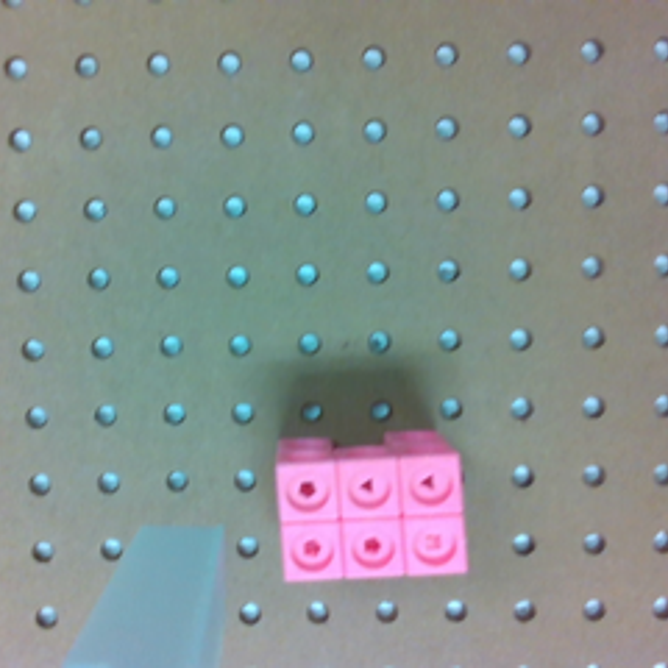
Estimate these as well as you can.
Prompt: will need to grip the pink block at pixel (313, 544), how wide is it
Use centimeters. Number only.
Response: 1.9

